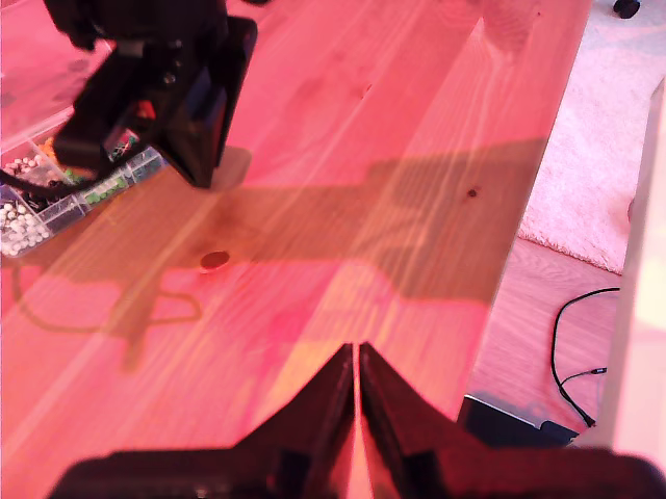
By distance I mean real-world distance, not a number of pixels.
straight-line distance the point at x=202, y=237 to the point at x=92, y=84 - 10.4 cm
the point at x=496, y=340 z-depth - 105.0 cm
the point at x=252, y=479 z distance from camera - 5.4 cm
the point at x=202, y=237 depth estimate - 27.0 cm
the point at x=4, y=134 distance from lens - 30.1 cm
